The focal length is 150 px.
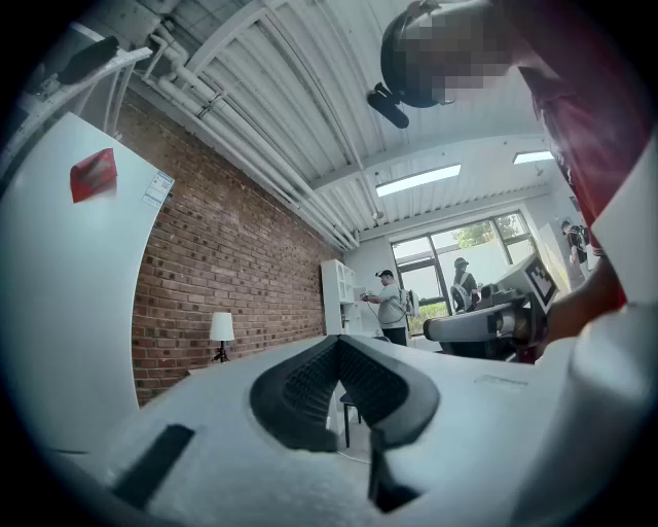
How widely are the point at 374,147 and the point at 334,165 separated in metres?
0.58

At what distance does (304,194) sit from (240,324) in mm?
1787

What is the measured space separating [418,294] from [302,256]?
2.66m

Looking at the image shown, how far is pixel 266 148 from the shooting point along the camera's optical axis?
1.19 m

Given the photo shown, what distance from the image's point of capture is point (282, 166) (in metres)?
1.40

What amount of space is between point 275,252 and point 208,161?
3.738 ft

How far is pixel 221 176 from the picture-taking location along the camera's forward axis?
45.69 inches

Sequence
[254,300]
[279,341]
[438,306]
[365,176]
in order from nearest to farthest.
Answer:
[254,300], [279,341], [365,176], [438,306]

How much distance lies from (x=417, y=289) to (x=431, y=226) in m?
1.44

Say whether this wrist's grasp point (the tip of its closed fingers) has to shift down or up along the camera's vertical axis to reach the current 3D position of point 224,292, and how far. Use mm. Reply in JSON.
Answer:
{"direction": "down", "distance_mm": 176}

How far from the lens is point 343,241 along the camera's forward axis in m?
3.15

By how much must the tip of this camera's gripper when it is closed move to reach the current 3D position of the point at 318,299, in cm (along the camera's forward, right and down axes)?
(215.6, -22.1, 48.1)

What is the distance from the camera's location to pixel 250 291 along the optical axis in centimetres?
127.1

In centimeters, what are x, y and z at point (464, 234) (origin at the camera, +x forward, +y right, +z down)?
(295.4, 307.1, -67.9)

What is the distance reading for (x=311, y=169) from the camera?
75.58 inches

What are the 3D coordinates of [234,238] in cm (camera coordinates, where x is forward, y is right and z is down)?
(123.2, -86.3, -22.1)

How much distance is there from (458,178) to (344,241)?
245.4cm

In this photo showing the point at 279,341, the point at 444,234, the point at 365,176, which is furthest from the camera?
the point at 444,234

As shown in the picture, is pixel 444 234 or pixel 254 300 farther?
pixel 444 234

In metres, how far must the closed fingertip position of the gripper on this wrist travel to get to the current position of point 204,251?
1.29

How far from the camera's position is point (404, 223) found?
10.488 ft

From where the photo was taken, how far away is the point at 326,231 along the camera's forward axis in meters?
2.73

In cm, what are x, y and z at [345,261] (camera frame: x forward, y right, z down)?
(362.1, 31.6, -2.9)

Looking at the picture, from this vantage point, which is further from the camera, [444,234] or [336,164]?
[444,234]

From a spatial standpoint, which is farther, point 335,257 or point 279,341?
point 335,257

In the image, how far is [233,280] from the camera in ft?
3.75

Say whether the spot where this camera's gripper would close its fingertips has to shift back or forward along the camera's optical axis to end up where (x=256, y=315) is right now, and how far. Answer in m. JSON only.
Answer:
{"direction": "forward", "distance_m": 1.157}
